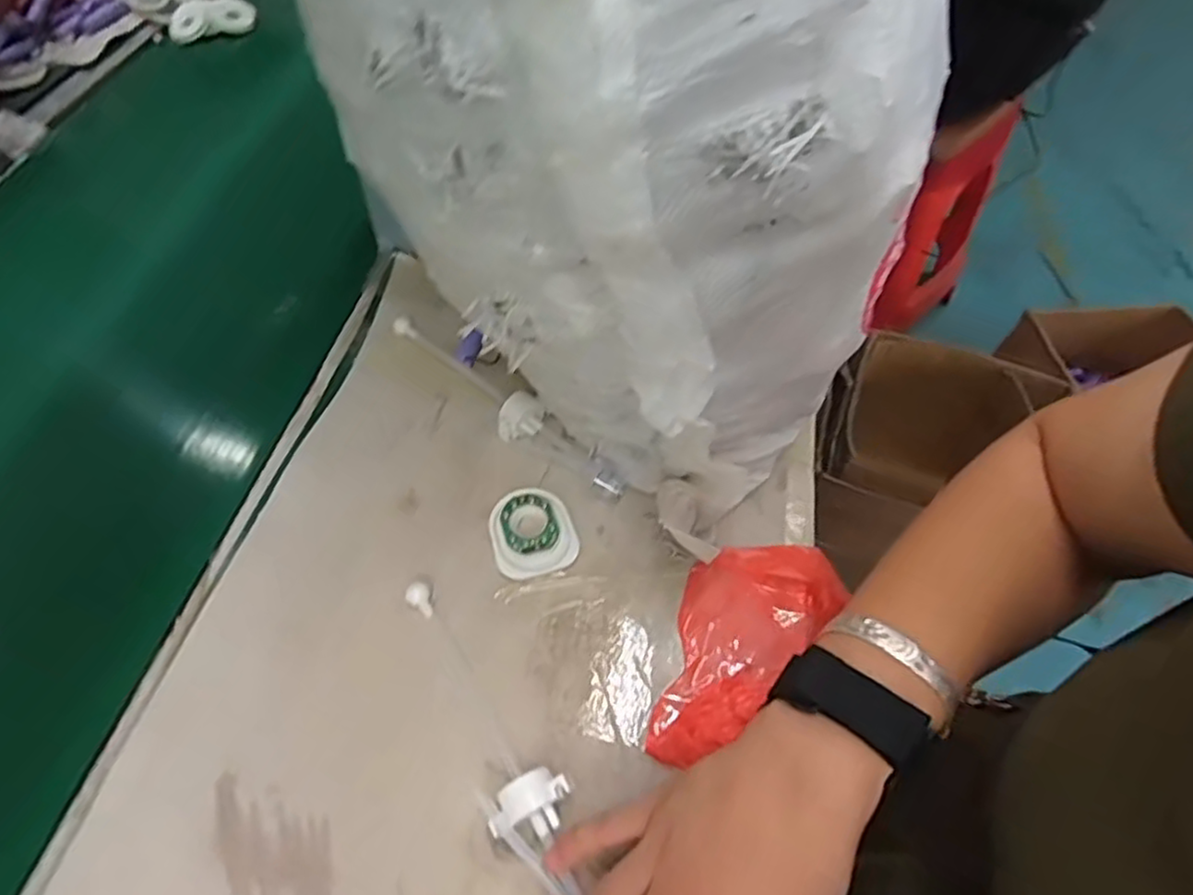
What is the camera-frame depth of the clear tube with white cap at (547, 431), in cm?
44.7
